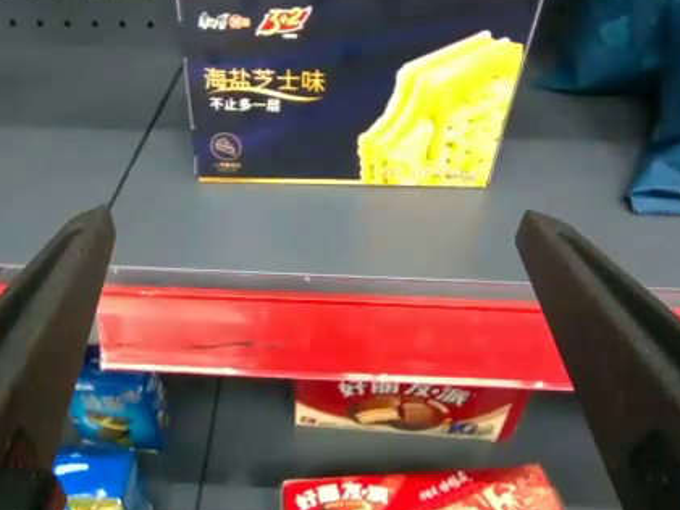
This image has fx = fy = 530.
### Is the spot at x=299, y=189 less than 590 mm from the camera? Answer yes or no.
yes

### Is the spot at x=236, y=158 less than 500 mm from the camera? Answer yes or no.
yes

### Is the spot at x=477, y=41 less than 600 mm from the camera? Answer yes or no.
yes

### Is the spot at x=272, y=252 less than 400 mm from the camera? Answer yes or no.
yes

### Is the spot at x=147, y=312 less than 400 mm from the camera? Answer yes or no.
yes

